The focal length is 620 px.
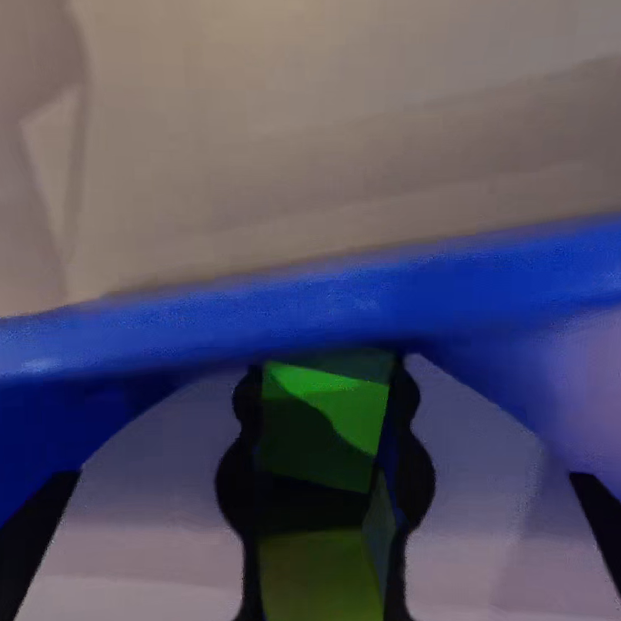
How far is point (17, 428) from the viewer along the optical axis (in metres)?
0.132

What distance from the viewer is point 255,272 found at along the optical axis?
0.153 m

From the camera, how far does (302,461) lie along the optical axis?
0.128 meters

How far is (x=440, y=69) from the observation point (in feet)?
0.438

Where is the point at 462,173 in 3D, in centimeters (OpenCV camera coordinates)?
(3.3, -2.7, 13.7)

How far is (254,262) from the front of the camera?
152 mm

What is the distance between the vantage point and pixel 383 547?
0.424 feet

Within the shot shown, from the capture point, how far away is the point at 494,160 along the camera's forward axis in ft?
0.442

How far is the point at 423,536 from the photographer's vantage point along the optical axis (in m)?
0.078

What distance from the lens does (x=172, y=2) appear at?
0.143 meters
